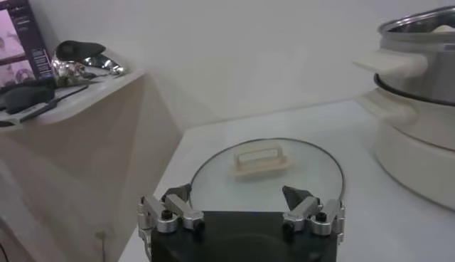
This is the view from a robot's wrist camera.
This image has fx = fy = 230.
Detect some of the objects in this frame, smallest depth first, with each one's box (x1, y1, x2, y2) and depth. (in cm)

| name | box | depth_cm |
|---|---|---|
| white electric steamer pot | [354, 6, 455, 209] | 25.7 |
| glass pot lid | [378, 6, 455, 36] | 36.8 |
| glass pot lid | [190, 138, 346, 211] | 45.8 |

